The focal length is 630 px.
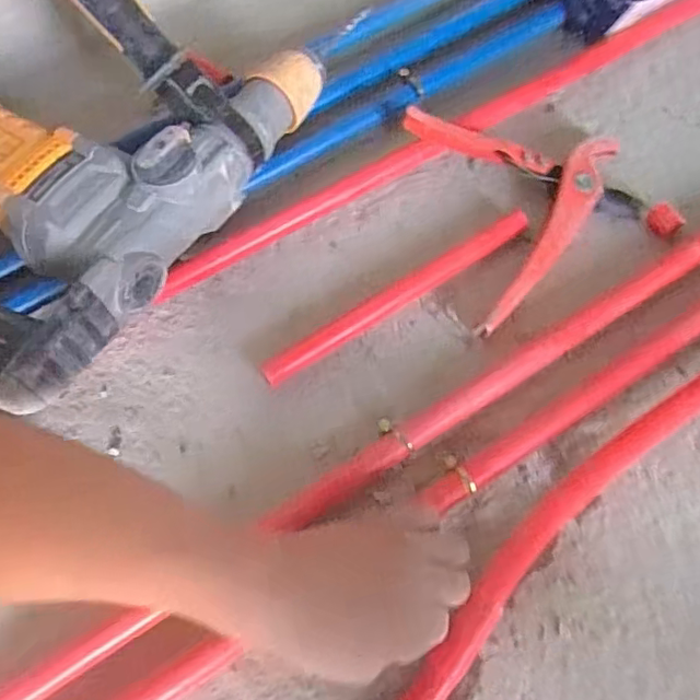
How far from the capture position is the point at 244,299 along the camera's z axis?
20.13 inches

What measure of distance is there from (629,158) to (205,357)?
1.328 ft

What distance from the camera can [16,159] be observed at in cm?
45.4

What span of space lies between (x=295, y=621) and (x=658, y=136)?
0.50 meters

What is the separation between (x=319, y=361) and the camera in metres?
0.48

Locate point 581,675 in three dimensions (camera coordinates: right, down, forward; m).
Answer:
(0.143, 0.201, 0.390)

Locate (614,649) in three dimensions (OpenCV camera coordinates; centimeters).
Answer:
(16.5, 18.6, 39.3)

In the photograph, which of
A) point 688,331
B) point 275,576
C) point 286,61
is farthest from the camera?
point 286,61

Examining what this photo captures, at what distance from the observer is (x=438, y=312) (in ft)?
1.60

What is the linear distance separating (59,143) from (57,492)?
273 millimetres

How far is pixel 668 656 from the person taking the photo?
388 millimetres

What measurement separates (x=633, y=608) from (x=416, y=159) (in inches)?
14.66

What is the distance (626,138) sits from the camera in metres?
0.56

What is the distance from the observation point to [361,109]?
56.3 centimetres

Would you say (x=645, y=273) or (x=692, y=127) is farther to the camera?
(x=692, y=127)

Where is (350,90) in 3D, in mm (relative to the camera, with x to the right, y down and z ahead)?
(1, -242, 589)

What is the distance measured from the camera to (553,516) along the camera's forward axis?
39.5cm

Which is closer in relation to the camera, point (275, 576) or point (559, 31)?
point (275, 576)

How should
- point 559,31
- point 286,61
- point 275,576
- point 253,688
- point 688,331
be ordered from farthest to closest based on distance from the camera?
point 559,31, point 286,61, point 688,331, point 253,688, point 275,576

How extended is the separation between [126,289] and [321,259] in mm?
161

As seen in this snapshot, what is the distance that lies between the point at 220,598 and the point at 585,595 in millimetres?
233

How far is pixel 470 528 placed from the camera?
0.44 metres

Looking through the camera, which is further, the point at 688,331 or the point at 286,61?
the point at 286,61
